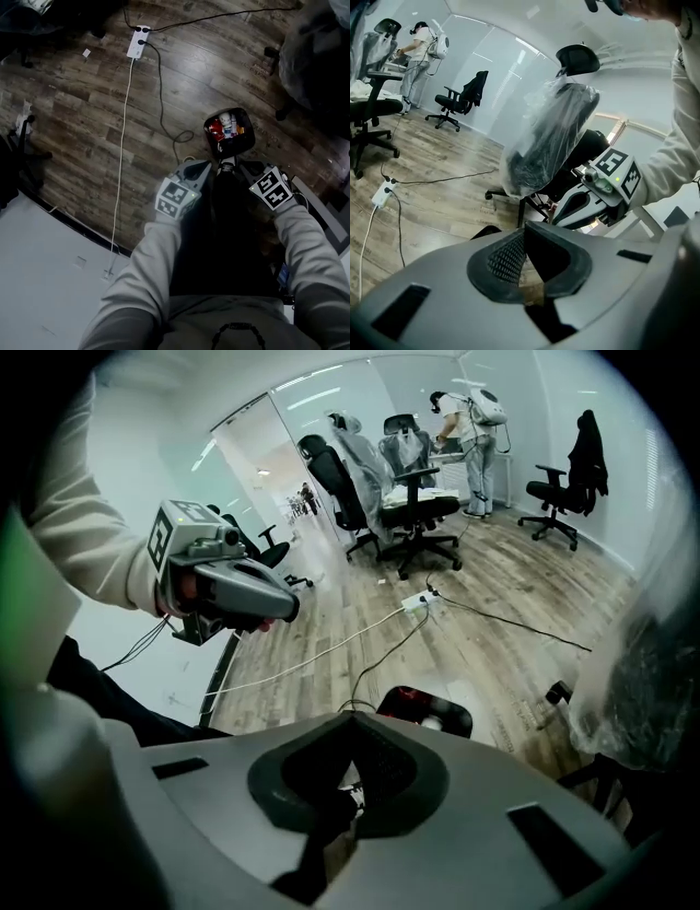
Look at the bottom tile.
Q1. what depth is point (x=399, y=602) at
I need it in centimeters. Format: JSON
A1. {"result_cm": 100.5}

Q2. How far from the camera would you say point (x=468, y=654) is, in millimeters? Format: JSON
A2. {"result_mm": 636}

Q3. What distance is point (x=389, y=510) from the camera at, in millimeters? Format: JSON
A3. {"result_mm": 891}

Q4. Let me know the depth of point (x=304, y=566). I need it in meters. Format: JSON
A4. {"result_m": 2.073}

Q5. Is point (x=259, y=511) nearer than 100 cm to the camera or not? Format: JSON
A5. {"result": false}

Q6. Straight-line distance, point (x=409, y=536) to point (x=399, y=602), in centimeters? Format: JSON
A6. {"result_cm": 67.3}

